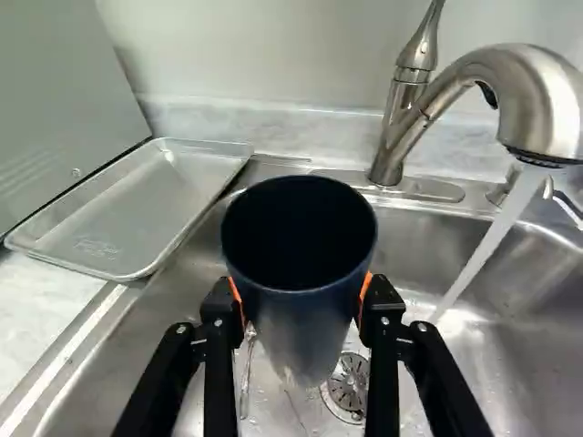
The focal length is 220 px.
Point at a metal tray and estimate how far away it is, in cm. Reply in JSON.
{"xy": [114, 228], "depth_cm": 30.1}
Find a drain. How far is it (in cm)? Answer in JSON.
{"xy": [344, 389], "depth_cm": 35.3}
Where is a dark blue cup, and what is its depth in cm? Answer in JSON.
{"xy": [298, 234], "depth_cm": 15.5}
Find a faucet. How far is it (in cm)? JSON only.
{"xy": [526, 82], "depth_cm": 11.8}
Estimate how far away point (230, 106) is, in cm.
42.2
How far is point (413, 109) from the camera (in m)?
0.247
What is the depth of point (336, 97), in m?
0.394
